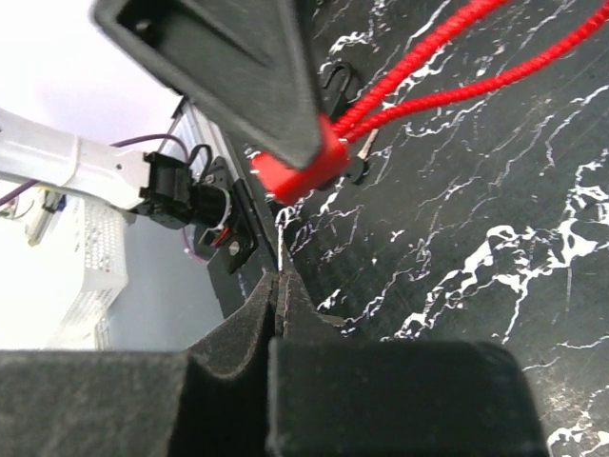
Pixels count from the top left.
- How far away does pixel (x=0, y=170) sit from the point where this was shot? In mm, please.
- 415mm
- Determine whether the padlock at (x=307, y=169) is positioned farther from the camera than the thin metal key at (x=280, y=255).
- nope
- Guess how far pixel (x=522, y=363) is from the lens. In mm, please.
- 297mm
- Give me the range from the camera to pixel (x=185, y=60). In mm, please.
- 131mm
